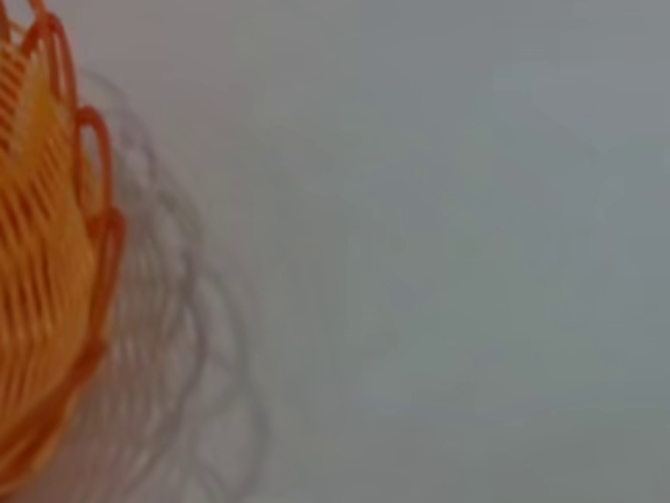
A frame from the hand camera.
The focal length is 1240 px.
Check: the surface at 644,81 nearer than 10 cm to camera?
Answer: Nope.
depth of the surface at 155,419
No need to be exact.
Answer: 28 cm.
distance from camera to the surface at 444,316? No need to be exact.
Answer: 29 cm.
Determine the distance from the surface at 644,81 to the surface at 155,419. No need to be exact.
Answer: 16 cm.
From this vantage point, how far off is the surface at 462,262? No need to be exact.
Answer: 30 cm.
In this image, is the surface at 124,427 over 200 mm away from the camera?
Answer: Yep.
